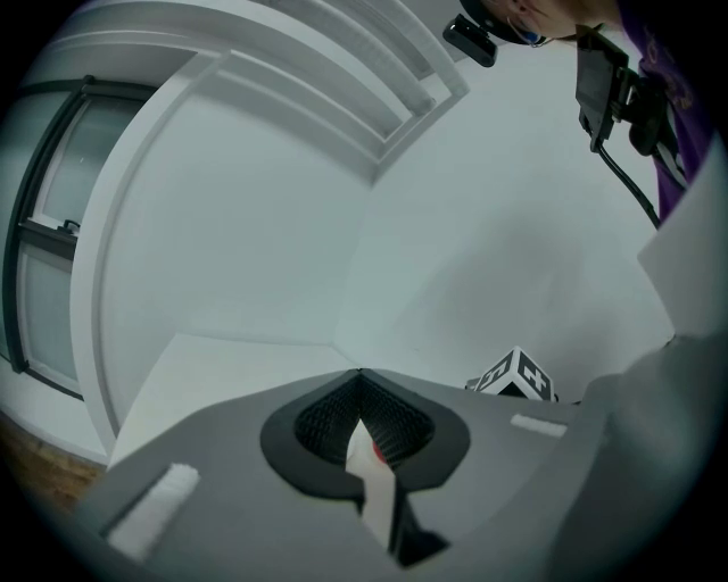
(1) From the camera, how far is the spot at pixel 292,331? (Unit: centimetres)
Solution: About 63.5 cm
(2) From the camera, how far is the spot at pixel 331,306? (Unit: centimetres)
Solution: About 74.0 cm
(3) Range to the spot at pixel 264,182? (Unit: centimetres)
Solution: About 50.1 cm
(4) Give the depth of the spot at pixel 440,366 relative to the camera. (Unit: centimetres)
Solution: About 39.7 cm
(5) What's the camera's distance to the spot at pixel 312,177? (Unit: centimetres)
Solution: About 61.0 cm
